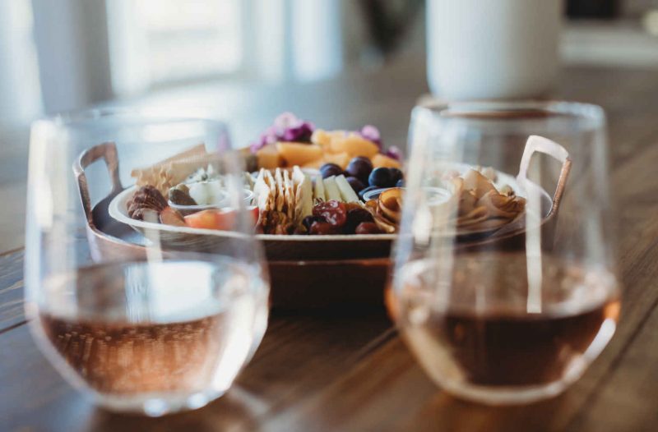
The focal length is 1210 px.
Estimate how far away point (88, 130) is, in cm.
43.5
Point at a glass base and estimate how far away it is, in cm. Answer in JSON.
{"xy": [156, 402], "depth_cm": 43.8}
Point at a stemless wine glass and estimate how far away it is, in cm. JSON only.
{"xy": [141, 259], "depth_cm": 46.0}
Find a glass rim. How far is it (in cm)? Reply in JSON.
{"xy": [509, 108], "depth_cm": 47.4}
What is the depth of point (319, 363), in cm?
49.3
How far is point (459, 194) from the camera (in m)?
0.43
